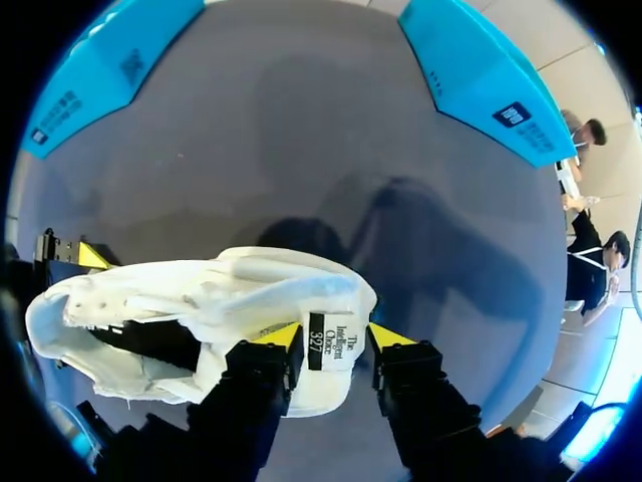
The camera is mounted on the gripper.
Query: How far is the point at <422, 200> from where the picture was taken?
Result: roughly 20.1 cm
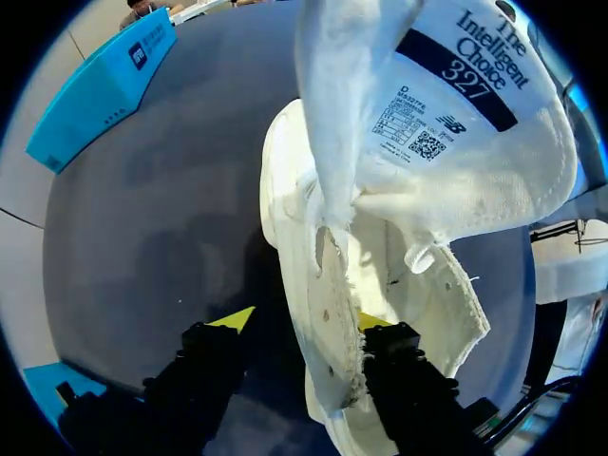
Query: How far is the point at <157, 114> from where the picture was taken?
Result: roughly 19.3 cm
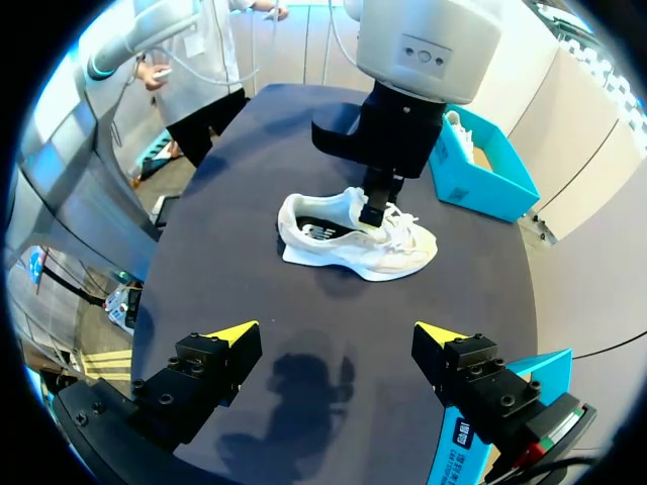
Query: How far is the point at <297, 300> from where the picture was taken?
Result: roughly 35.1 cm
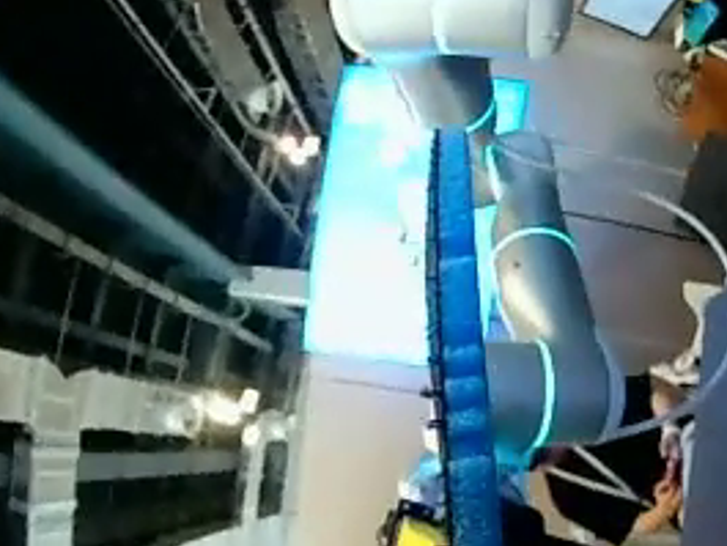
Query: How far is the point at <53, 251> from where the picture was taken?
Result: roughly 470.2 cm
